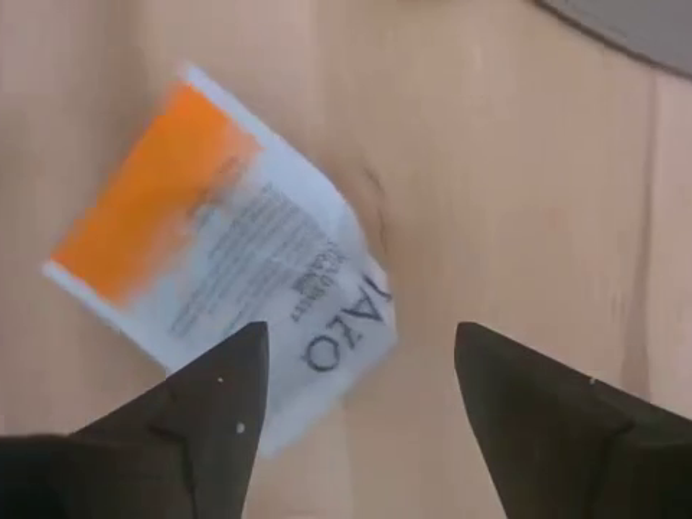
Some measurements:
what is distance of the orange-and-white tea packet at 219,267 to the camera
About 12.2 centimeters

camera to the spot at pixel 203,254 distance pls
About 12.1 centimeters

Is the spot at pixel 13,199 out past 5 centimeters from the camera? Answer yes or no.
Yes

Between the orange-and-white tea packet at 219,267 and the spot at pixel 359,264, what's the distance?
About 3.7 centimeters

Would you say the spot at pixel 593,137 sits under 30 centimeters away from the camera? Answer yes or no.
Yes

